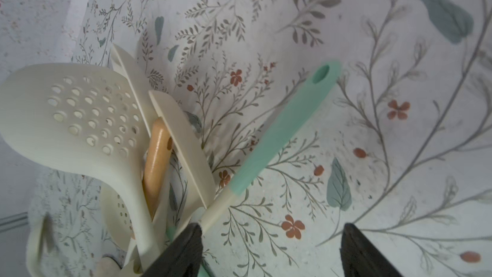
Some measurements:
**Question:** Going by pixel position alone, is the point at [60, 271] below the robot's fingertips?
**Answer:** Yes.

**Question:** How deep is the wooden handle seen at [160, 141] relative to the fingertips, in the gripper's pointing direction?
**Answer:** About 88 mm.

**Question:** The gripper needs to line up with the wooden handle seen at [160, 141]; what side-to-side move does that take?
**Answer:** Left by 99 mm.

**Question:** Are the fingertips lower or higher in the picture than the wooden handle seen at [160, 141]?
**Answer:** Lower.

